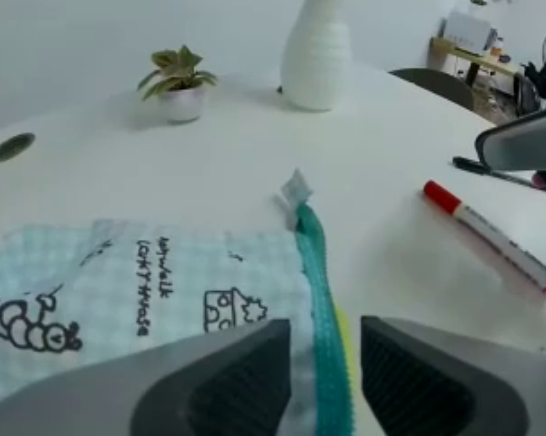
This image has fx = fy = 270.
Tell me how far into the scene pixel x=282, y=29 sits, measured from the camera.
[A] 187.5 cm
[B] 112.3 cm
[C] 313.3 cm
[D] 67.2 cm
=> D
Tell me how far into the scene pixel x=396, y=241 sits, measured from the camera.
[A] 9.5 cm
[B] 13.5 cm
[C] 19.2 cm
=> C
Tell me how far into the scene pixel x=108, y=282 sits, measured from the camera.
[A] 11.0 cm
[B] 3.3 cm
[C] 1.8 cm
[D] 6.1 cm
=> A
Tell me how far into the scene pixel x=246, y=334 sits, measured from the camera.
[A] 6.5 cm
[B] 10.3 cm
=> B
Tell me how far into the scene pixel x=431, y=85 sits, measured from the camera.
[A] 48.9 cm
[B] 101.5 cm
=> B
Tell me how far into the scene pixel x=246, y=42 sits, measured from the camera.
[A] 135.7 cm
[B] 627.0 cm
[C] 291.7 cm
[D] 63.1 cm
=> D
